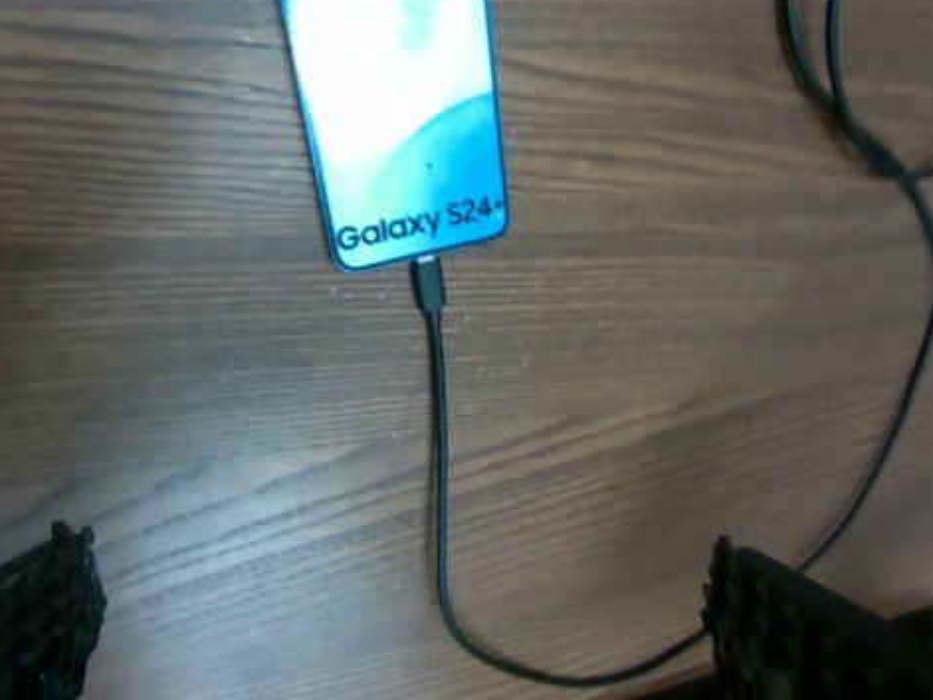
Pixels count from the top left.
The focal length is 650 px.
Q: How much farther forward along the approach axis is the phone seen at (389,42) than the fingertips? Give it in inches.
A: 7.2 in
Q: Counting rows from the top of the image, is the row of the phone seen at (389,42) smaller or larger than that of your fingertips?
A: smaller
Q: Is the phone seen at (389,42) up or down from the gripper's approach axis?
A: up
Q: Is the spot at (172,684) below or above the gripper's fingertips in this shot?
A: below
